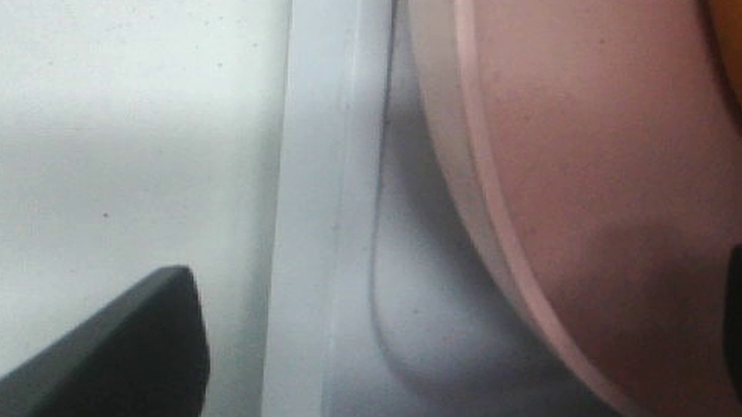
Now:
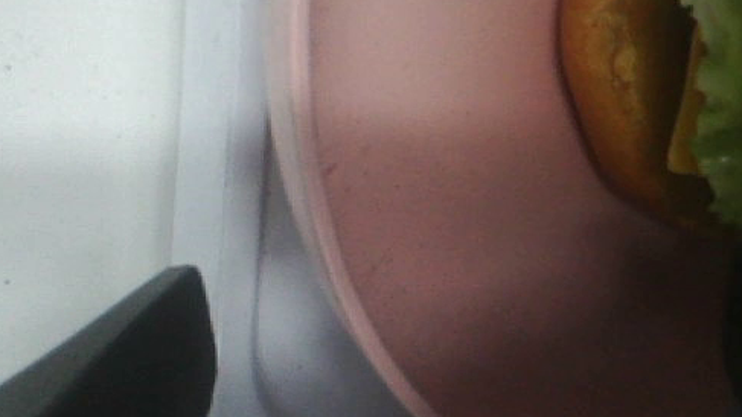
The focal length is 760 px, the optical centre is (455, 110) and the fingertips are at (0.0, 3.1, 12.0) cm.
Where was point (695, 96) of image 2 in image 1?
out of view
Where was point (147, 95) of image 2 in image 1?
[250, 20]
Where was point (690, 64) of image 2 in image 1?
out of view
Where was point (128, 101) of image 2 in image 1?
[231, 27]
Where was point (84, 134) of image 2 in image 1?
[185, 62]
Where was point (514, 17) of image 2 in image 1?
out of view
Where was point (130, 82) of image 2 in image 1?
[232, 7]
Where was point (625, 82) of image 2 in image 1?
out of view
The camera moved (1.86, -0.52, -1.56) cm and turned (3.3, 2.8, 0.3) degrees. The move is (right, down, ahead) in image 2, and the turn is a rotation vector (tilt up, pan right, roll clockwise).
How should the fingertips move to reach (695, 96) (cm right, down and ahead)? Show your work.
In image 1: out of view, so can't triangulate
Depth: about 14.8 cm
Right of the camera = (x - centre x) * depth / focal length = (695 - 455) * 14.8 / 760 = 4.7 cm
Down from the camera = (y - centre y) * depth / focal length = (96 - 110) * 14.8 / 760 = -0.3 cm
From the fingertips = (right, down, depth) - fingertips = (4.7, -0.3, 14.8) - (0.0, 3.1, 12.0) = (4.7, -3.4, 2.8) cm
Between the fingers? no
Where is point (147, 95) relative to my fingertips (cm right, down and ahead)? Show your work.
In image 1: (250, 20)
Lens distortion: small
Without the rotation = (250, 20) rotated by (-3.3, -2.8, -0.3) degrees = (210, 64)
Disparity in x = 210 - 147 = 63 px
Pixels from centre = 210 - 455 = -245 px
Depth = (focal length * move right - pixels from centre * move ahead) / disparity = (760 * 1.86 - (-245) * (-1.56)) / 63 = (1413.6 - 382.2) / 63 = 1031.4 / 63 = 16.4 cm
Right of the camera = (x - centre x) * depth / focal length = (147 - 455) * 16.4 / 760 = -6.6 cm
Down from the camera = (y - centre y) * depth / focal length = (95 - 110) * 16.4 / 760 = -0.3 cm
From the fingertips = (right, down, depth) - fingertips = (-6.6, -0.3, 16.4) - (0.0, 3.1, 12.0) = (-6.6, -3.4, 4.4) cm
Between the fingers? no
